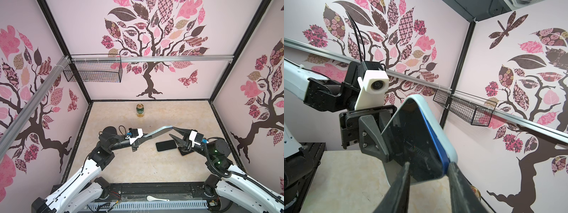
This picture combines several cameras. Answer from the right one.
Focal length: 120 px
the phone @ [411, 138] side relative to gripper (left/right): left
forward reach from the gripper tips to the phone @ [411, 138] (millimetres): 29
